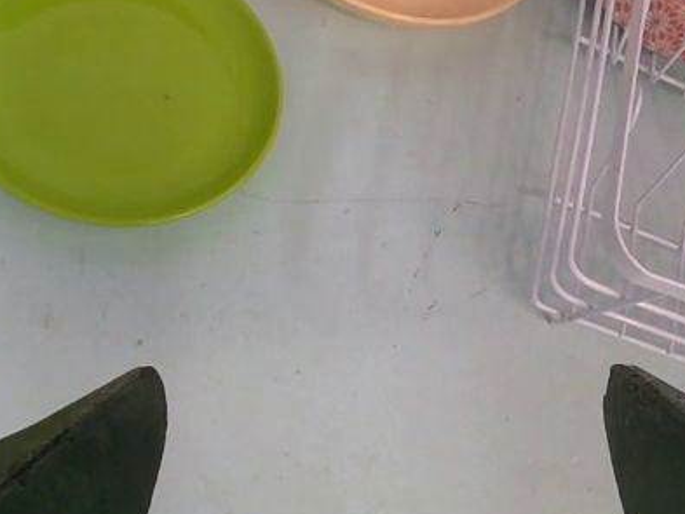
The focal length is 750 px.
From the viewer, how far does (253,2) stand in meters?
0.409

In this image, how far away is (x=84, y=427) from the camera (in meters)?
0.112

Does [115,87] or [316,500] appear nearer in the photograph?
[316,500]

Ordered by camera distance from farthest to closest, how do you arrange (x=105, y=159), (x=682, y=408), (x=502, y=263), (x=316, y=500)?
1. (x=502, y=263)
2. (x=105, y=159)
3. (x=316, y=500)
4. (x=682, y=408)

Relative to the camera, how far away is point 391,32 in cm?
42.8

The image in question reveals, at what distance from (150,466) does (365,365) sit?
0.219 m

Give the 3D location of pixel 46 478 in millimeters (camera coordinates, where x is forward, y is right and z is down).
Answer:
(99, -39, 29)

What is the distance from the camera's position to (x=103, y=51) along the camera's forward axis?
14.63 inches

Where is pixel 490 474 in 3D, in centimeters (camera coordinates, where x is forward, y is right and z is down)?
(35.2, 7.2, 10.5)

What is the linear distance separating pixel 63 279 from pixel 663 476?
0.281 meters

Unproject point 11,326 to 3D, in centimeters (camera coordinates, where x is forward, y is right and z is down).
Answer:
(32.2, -13.8, 3.0)

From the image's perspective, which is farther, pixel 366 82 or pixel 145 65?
pixel 366 82

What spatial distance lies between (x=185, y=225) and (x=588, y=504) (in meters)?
0.239

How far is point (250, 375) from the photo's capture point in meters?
0.340

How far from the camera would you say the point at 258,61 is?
0.383 meters

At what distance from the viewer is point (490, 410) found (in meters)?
0.364

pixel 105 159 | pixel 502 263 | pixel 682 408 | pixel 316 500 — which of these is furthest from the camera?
pixel 502 263

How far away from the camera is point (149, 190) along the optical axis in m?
0.351

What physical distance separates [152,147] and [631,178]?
10.72 inches

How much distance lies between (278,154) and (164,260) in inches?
3.14

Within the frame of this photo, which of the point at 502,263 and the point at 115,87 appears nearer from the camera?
the point at 115,87

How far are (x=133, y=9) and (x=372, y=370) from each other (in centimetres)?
21.3

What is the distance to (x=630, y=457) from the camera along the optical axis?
12.8cm
